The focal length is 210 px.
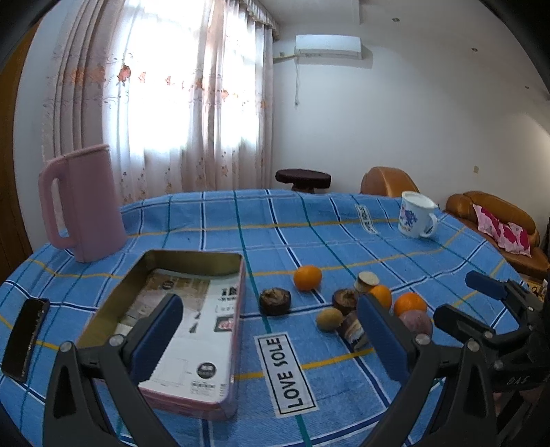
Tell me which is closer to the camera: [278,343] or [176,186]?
[278,343]

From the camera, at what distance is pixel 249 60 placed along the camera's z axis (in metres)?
1.608

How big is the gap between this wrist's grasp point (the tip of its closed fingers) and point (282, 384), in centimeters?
10.3

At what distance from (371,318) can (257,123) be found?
92.41 inches

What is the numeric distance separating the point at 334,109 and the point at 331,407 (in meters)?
2.700

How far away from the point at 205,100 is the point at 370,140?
6.242 feet

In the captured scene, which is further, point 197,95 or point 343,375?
point 197,95

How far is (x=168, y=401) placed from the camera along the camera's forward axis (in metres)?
0.100

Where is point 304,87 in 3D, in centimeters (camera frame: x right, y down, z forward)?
(44.3, -183.2, 210.6)

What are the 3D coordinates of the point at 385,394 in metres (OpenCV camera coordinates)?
(0.108, 0.147, 0.129)

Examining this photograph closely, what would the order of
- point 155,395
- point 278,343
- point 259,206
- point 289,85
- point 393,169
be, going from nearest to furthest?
point 155,395
point 278,343
point 259,206
point 393,169
point 289,85

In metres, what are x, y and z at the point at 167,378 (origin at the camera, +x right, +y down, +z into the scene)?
(-0.095, 0.133, 0.146)

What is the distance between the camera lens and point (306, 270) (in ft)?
0.896

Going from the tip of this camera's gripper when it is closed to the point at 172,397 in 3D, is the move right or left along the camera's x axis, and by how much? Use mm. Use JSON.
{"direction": "left", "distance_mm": 64}

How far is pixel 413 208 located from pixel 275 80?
2.597 m

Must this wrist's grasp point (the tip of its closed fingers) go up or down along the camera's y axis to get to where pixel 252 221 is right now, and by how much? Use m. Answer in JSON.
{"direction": "up", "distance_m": 0.063}

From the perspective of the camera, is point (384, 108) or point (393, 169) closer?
point (393, 169)

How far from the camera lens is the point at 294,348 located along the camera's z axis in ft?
0.632

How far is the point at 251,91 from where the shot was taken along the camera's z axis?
5.942ft

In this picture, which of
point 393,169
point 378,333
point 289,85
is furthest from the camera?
point 289,85

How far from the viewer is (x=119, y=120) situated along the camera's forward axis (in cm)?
72.3

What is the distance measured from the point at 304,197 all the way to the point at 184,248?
29.5 centimetres

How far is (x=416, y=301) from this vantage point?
20.2 cm

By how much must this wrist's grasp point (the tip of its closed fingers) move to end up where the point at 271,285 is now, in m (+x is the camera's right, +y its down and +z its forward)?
(0.004, 0.035, 0.155)

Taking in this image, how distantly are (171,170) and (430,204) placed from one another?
1.320m

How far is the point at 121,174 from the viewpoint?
0.835m

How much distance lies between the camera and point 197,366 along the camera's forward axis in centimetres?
16.5
